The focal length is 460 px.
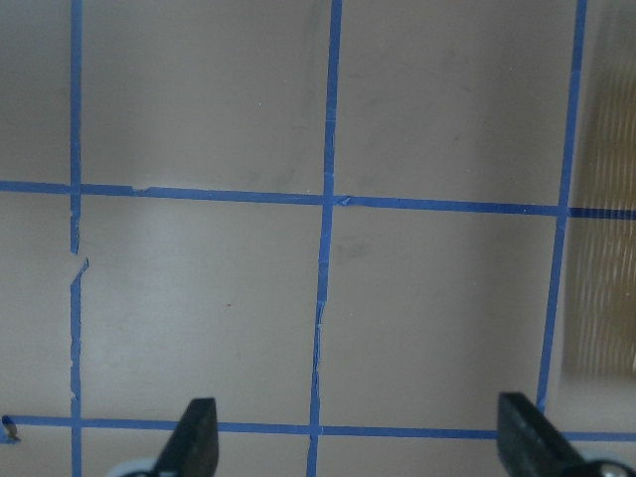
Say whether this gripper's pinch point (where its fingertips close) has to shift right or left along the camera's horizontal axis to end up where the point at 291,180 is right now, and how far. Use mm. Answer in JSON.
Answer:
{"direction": "left", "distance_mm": 40}

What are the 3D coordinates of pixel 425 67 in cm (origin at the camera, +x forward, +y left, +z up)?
(44.4, -10.1, 16.5)

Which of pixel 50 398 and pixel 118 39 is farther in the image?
pixel 50 398

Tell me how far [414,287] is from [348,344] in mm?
89

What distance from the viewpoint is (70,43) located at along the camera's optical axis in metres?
0.43

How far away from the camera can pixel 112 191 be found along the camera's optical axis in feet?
1.47

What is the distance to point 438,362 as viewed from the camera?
47.9 cm

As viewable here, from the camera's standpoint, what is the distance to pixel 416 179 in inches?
17.97

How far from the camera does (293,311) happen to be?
0.47 meters

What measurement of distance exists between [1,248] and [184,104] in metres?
0.23

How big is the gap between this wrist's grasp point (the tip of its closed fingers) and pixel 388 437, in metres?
0.36

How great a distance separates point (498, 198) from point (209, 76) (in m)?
0.31

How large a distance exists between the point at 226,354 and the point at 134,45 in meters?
0.31

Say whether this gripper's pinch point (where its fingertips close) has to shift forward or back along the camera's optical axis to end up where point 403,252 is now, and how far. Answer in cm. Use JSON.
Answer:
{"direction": "forward", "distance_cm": 30.4}

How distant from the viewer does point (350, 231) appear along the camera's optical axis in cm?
46.0

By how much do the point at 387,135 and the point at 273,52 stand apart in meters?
0.13

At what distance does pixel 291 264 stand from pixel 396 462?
0.786 ft

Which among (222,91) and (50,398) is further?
(50,398)

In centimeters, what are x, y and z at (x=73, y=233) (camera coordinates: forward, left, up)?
(45.1, 24.1, 0.5)

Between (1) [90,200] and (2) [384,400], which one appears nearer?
(1) [90,200]

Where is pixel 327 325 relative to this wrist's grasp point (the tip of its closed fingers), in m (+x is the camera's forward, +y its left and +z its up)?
(0.310, 0.004, -0.031)

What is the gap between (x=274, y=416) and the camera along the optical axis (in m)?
0.48

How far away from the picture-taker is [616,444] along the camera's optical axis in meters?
0.50

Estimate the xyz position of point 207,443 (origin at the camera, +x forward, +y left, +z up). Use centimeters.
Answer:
(13.2, 3.2, -5.9)

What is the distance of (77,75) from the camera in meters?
0.43
